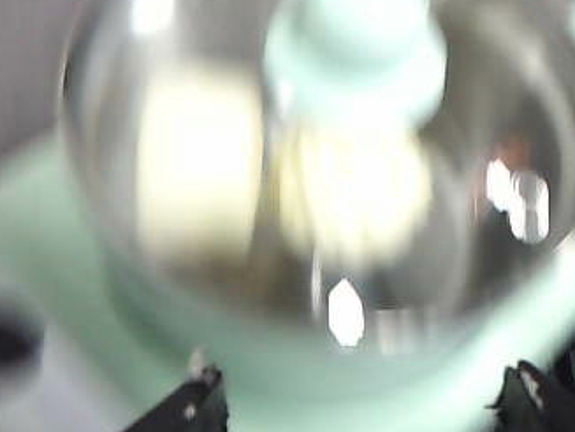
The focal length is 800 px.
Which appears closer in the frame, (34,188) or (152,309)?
(152,309)

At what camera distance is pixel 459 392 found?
0.281m

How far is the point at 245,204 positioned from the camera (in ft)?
0.790

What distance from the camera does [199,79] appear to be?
0.263 m

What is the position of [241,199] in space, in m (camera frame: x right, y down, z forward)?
(-0.014, -0.005, 0.241)

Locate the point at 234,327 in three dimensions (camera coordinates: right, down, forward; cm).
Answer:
(-1.3, 2.8, 20.1)

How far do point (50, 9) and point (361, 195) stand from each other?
252 millimetres

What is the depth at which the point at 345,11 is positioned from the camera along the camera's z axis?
0.639ft

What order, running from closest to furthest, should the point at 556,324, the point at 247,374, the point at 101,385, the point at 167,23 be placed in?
1. the point at 101,385
2. the point at 247,374
3. the point at 167,23
4. the point at 556,324

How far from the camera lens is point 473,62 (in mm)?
280

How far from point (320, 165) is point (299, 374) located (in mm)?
62

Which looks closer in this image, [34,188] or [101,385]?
[101,385]

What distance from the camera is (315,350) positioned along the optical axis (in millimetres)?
203

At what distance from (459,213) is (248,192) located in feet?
0.292

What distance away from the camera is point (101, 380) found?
20.9 centimetres

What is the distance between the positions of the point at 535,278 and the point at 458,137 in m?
0.096

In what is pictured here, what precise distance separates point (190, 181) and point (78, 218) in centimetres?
7.8

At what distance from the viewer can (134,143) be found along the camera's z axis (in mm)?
246

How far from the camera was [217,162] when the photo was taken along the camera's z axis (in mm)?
248

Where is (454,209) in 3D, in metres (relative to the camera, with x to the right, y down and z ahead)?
(0.062, -0.002, 0.291)

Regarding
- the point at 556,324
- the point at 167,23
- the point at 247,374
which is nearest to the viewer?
the point at 247,374

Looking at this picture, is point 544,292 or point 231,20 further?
point 544,292

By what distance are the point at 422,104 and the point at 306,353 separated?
0.074 m
